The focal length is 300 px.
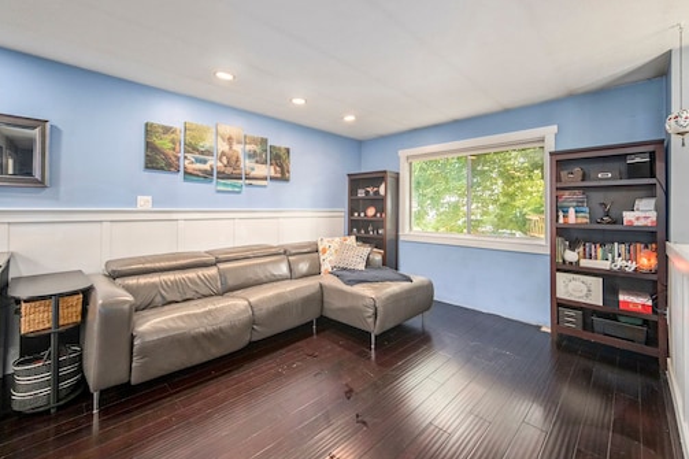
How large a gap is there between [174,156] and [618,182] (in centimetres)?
420

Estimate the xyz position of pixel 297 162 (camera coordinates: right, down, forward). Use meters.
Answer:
(-0.68, -0.99, 4.25)

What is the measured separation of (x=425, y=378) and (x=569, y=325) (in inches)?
65.1

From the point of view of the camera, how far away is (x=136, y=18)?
182cm

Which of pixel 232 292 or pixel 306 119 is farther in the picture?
pixel 306 119

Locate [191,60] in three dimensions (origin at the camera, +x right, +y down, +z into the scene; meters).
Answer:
(-1.28, -1.41, 2.37)

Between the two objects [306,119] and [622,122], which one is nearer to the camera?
[622,122]

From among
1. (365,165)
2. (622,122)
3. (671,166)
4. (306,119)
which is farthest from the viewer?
(365,165)

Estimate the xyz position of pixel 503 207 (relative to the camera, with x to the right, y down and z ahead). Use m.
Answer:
(1.96, -0.30, 3.73)

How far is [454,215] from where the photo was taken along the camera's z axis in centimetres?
416

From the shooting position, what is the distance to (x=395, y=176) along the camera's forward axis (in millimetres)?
4556

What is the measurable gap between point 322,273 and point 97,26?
3.09 metres

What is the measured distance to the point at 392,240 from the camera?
4562mm

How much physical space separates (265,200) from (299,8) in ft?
8.13

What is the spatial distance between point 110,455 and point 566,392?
9.35 feet

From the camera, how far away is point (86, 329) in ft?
6.70

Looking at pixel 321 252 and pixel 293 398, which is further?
pixel 321 252

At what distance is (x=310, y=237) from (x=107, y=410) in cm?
293

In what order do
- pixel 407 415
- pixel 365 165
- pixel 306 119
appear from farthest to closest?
pixel 365 165 > pixel 306 119 > pixel 407 415

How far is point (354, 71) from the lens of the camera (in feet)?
8.47

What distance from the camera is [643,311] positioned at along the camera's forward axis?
260 centimetres

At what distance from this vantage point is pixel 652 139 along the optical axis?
271 centimetres

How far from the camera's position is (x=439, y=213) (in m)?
4.34
